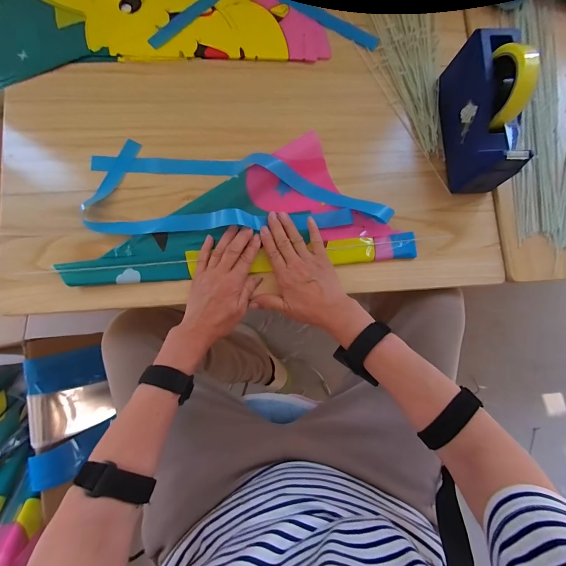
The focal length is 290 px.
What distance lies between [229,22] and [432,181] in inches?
16.93

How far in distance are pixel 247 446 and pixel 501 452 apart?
0.970ft

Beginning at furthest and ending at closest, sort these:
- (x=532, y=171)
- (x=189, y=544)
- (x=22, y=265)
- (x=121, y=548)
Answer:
1. (x=532, y=171)
2. (x=22, y=265)
3. (x=189, y=544)
4. (x=121, y=548)

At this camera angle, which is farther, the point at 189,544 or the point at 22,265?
the point at 22,265

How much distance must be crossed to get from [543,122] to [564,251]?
220 millimetres

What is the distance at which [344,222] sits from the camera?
0.45 meters

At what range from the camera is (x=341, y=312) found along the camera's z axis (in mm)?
362

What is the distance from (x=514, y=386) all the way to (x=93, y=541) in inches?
46.93

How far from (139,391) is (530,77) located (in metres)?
0.61

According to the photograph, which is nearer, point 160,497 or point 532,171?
point 160,497

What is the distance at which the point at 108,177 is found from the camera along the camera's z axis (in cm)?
45.5

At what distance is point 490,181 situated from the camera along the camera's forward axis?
440 mm

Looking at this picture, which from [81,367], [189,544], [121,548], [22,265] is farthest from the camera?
[81,367]

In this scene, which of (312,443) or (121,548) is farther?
(312,443)

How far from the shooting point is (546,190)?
18.52 inches

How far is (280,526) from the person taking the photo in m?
0.27

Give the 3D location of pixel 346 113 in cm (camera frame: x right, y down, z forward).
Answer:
(10.9, -29.2, 49.8)

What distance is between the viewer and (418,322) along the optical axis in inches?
18.21

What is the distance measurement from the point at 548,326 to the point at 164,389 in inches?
49.18

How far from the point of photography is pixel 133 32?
473 millimetres

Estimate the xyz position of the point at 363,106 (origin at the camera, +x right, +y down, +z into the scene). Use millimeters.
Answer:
(137, -301, 494)

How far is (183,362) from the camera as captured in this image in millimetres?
357

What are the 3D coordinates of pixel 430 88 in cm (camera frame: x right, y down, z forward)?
(24.2, -32.0, 47.6)
